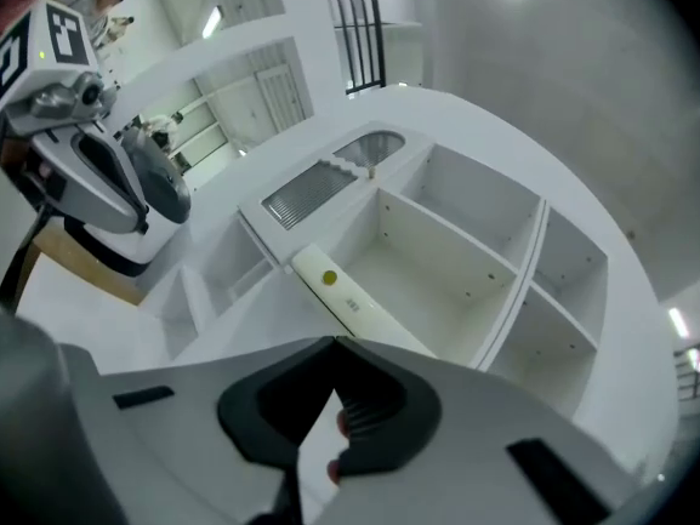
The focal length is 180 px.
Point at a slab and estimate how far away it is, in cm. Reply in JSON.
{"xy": [341, 296], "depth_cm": 30.0}
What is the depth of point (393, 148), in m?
0.534
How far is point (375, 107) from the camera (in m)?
1.427
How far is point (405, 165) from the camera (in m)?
0.489
